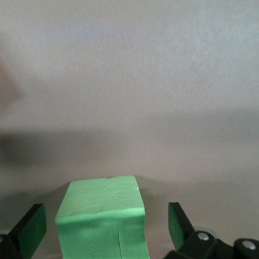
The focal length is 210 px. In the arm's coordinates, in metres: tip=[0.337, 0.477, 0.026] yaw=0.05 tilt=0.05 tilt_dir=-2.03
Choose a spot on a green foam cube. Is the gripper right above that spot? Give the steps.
Green foam cube: at (102, 222)
Spot straight below the gripper: (107, 206)
Offset right in the picture ≈ -0.001 m
Offset up in the picture ≈ 0.007 m, ignoring height (the point only appears below the landing spot because of the viewpoint)
Picture right, in the arm's axes = (cos(yaw), sin(yaw)) = (cos(0.05), sin(0.05)) = (0.999, 0.050)
Picture up, in the arm's axes = (-sin(yaw), cos(yaw)) = (-0.050, 0.999)
Move = offset right * picture right + offset up * picture up = -0.001 * (0.999, 0.050) + 0.007 * (-0.050, 0.999) = (-0.001, 0.007) m
Target = tip + move = (0.337, 0.477) + (-0.001, 0.007) = (0.336, 0.484) m
Length of the move = sqrt((-0.001)^2 + 0.007^2) = 0.007 m
Lined up (within 0.02 m)? 0.007 < 0.02, so yes
